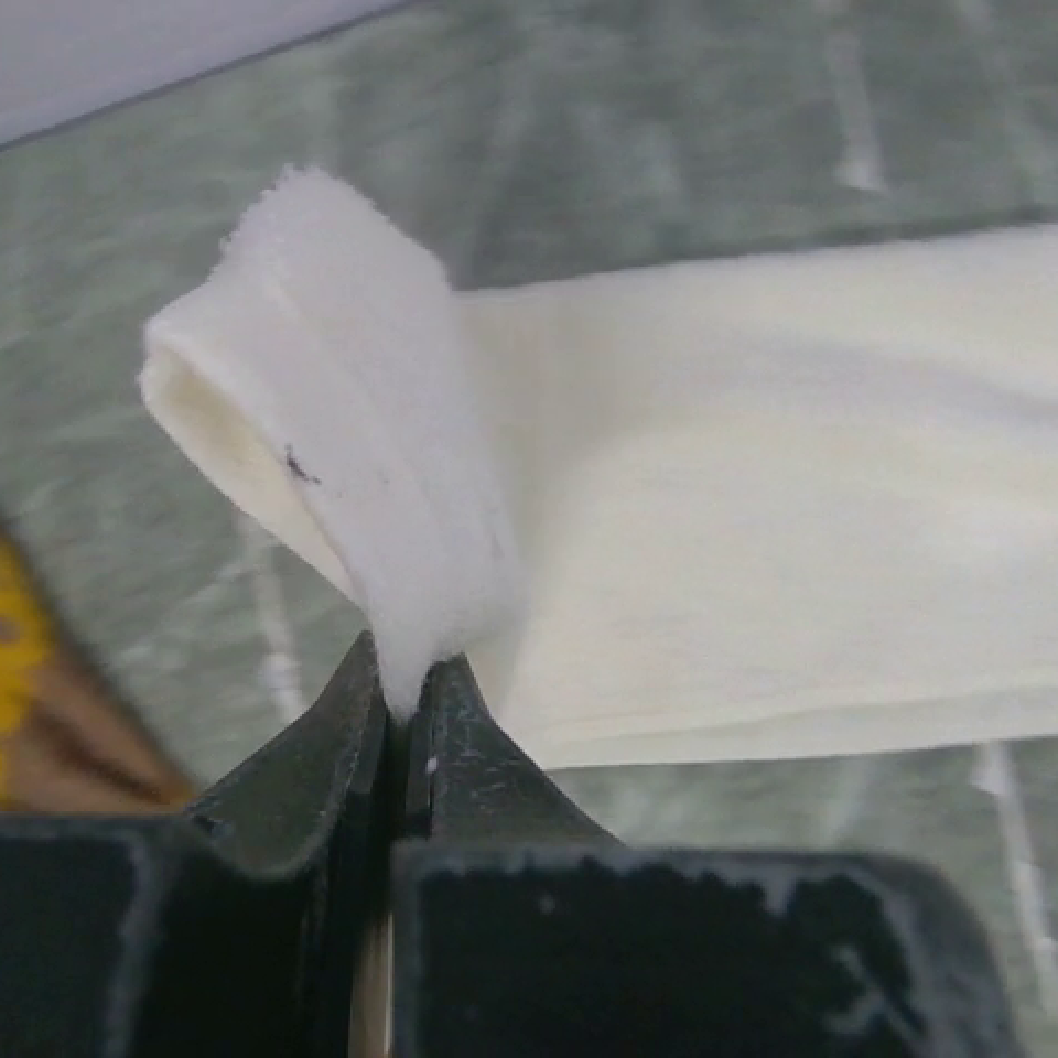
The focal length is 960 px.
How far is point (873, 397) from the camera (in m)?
0.297
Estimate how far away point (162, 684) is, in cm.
34.6
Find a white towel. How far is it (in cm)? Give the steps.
Pixel: (951, 490)
Edges: (766, 757), (772, 257)
Apparent size = sqrt((772 - 766)^2 + (757 - 257)^2) = 500 px
Actual size: about 16.1 cm
Depth = focal length * actual size / apparent size = 960 * 16.1 / 500 = 30.9 cm
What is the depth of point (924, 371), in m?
0.294
